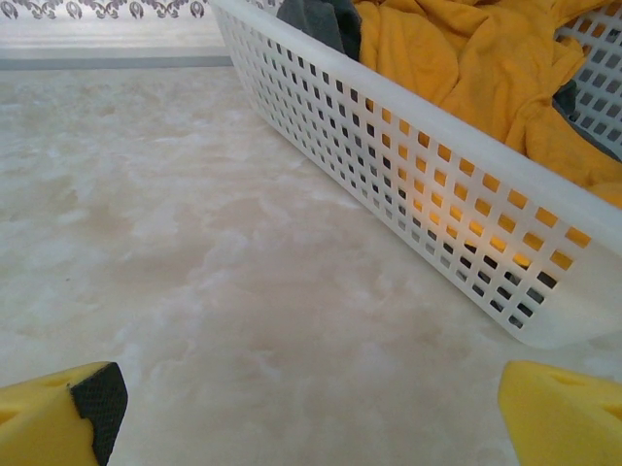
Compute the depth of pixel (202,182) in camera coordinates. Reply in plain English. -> It's about 26.6 centimetres away.
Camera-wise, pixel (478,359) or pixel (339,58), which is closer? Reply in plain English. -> Looks like pixel (339,58).
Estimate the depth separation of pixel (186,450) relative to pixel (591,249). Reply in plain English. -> Pixel (186,450) is farther by 4.0 centimetres.
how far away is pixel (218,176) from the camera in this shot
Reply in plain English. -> Close to 27.1 centimetres.
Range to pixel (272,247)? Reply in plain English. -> Estimated at 22.8 centimetres.
